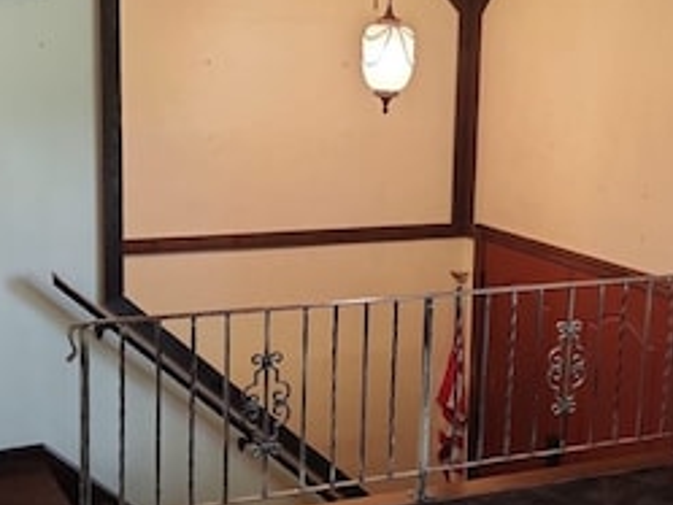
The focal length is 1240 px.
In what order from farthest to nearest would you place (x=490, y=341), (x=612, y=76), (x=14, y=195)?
1. (x=490, y=341)
2. (x=612, y=76)
3. (x=14, y=195)

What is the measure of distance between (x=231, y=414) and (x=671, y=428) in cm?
185

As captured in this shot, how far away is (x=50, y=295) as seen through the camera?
453 cm

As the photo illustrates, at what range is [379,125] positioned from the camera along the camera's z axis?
626 cm

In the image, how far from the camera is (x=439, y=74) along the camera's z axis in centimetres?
635

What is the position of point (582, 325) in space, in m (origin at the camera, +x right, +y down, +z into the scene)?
(1.13, 0.34, 5.67)

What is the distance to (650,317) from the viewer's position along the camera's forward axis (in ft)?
17.1

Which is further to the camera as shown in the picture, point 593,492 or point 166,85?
point 166,85

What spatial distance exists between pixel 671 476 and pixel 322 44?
8.83ft

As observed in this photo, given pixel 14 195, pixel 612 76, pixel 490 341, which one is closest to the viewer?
pixel 14 195

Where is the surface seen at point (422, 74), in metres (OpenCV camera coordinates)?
(0.44, -0.91, 6.32)

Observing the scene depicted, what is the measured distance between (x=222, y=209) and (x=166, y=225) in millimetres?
286

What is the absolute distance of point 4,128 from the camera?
14.3 ft

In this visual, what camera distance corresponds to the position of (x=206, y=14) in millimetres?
5791

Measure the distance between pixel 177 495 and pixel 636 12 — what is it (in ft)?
9.12

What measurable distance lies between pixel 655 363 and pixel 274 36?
2.35 meters

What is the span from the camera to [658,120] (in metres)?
5.09

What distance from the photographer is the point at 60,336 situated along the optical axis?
4574mm

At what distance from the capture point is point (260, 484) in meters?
5.40

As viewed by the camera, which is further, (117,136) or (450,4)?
(450,4)

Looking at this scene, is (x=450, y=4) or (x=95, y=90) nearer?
(x=95, y=90)

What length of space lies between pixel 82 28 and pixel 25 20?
0.63 feet

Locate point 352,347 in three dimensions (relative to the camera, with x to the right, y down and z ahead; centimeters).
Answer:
(9, 48, 639)
